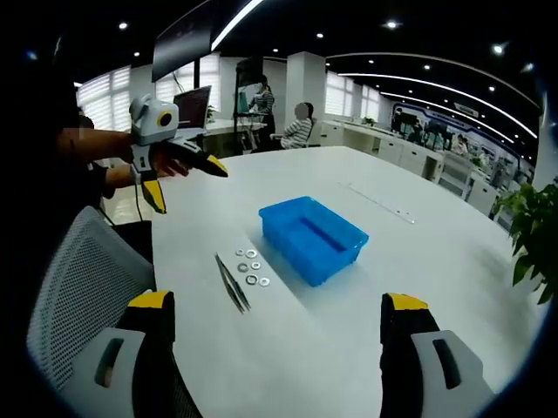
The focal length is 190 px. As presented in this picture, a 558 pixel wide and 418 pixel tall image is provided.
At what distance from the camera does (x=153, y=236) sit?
0.325m

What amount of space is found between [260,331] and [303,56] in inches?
185.13

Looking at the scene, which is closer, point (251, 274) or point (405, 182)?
point (251, 274)

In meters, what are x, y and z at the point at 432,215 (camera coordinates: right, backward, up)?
(0.497, -0.453, -0.009)

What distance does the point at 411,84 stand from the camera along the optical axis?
11.341 feet

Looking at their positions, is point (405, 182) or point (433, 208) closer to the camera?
point (433, 208)

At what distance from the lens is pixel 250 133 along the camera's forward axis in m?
2.277

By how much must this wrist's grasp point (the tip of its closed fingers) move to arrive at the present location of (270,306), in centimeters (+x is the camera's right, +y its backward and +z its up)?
(-1.7, -10.2, -6.5)

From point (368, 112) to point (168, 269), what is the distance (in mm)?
7027

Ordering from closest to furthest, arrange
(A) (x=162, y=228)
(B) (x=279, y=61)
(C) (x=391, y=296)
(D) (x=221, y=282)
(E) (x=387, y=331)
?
(E) (x=387, y=331)
(C) (x=391, y=296)
(D) (x=221, y=282)
(A) (x=162, y=228)
(B) (x=279, y=61)

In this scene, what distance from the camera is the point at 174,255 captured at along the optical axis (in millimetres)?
289

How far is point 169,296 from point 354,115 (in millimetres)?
6460

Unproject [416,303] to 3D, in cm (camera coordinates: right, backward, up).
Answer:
(7.6, -7.3, -5.1)

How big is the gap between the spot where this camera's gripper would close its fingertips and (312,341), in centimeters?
11.7

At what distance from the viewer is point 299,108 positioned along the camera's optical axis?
200.0 centimetres

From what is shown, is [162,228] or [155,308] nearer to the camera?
[155,308]

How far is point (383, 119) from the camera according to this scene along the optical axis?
5367 mm

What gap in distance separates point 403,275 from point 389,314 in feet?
0.853

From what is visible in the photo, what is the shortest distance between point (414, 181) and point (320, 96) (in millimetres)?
4109

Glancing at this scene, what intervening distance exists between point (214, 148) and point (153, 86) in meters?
2.600

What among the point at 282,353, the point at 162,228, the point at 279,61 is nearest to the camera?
the point at 282,353

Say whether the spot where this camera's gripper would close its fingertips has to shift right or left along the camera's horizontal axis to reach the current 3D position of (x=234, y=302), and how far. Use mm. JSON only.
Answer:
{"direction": "left", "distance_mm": 67}

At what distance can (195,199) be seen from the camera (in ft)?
1.521

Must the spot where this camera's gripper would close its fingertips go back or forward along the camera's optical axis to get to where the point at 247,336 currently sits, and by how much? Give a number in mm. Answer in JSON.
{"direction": "forward", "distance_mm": 61}

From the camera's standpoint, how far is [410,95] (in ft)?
12.928

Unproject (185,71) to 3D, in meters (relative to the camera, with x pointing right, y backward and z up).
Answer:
(-2.163, -2.840, 3.212)

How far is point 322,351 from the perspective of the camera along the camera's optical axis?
17.1 centimetres
